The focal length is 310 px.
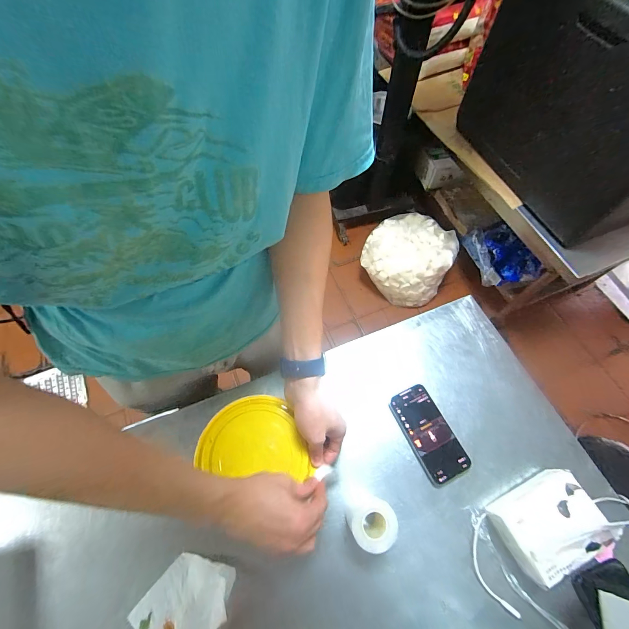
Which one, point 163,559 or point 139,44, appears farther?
point 163,559

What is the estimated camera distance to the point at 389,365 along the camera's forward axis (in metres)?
0.56

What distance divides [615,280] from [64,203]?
8.240 ft

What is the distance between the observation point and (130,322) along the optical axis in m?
0.34

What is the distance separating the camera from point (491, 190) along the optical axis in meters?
1.17

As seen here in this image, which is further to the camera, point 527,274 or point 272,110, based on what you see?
point 527,274

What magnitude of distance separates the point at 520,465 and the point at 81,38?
658 millimetres

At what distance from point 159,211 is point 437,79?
68.77 inches

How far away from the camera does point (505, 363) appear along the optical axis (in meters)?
0.56

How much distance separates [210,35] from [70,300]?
22.8cm

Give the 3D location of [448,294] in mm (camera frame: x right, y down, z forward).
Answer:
(657, -98, 1518)

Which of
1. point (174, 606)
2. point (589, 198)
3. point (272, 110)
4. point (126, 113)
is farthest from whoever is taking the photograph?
point (589, 198)

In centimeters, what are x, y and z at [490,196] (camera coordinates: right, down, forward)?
(66.5, -44.4, 117.5)

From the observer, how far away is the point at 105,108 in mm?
166

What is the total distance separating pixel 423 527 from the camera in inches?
17.72

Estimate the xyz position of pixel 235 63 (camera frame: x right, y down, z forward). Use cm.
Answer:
(-4.7, -14.9, 18.8)

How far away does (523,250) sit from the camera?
130.5 centimetres

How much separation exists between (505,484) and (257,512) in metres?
0.38

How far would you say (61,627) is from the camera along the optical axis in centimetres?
41.1

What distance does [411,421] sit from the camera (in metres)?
0.50

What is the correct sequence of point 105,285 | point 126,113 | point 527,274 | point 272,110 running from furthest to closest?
point 527,274, point 105,285, point 272,110, point 126,113

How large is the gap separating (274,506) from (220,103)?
1.200ft

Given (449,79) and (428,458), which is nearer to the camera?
(428,458)
